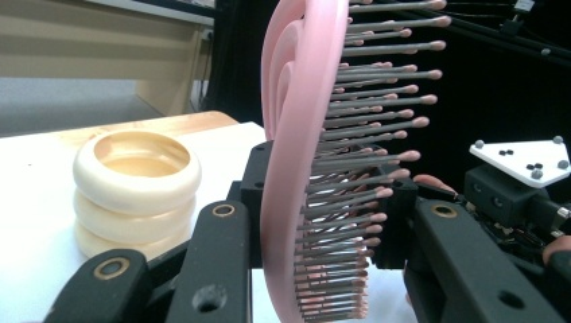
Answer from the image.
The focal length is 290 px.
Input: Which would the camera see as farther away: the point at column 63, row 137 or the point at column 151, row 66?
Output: the point at column 151, row 66
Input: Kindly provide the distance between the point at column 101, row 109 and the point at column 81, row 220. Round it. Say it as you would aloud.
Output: one hundred ninety-two centimetres
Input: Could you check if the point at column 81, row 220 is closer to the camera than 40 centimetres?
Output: yes
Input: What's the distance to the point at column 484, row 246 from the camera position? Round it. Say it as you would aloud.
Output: six centimetres
